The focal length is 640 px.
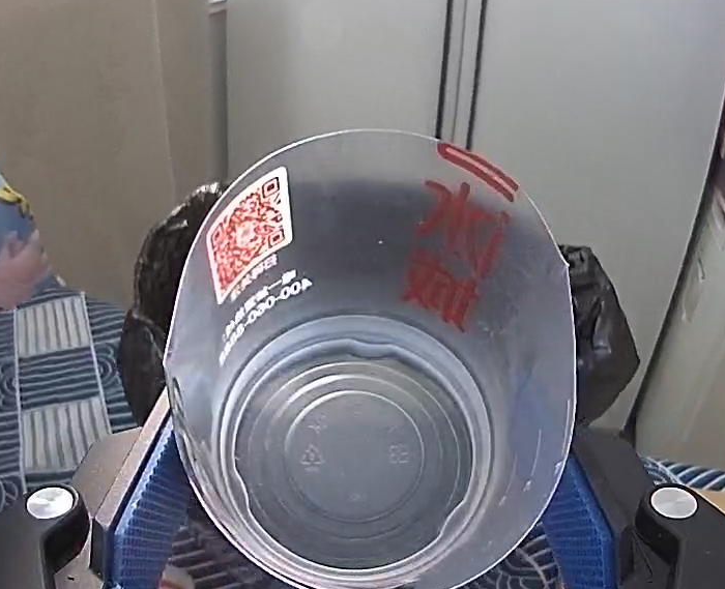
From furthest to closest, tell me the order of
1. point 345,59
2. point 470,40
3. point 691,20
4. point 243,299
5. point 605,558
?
point 345,59
point 470,40
point 691,20
point 243,299
point 605,558

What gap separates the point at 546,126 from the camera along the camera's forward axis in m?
1.10

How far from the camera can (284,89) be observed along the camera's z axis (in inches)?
49.21

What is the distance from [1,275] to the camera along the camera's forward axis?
0.19 metres

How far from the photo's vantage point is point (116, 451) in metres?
0.09

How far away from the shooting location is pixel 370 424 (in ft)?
0.37

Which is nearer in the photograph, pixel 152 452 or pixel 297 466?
pixel 152 452

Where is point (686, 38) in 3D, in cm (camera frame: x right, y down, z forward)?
(56.7, -42.7, 93.7)

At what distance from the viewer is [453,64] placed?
1099 mm

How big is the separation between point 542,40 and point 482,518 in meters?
1.08

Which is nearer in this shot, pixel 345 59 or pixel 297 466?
pixel 297 466

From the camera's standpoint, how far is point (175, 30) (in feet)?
3.08

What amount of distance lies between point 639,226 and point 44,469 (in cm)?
108.7

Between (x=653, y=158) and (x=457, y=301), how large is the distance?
111.5 centimetres

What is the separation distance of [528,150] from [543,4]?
0.903ft

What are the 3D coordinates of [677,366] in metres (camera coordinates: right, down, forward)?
(0.609, 0.154, 1.126)

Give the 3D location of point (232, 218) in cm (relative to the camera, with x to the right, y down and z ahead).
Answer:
(-2.3, -1.3, 11.1)

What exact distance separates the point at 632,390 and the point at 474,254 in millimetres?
1390

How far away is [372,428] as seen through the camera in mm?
114

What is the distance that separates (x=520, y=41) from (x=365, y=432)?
1.07 meters

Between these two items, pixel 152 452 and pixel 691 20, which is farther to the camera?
pixel 691 20

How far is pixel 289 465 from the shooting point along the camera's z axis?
11.4 cm

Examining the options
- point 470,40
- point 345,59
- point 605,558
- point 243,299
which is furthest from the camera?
point 345,59
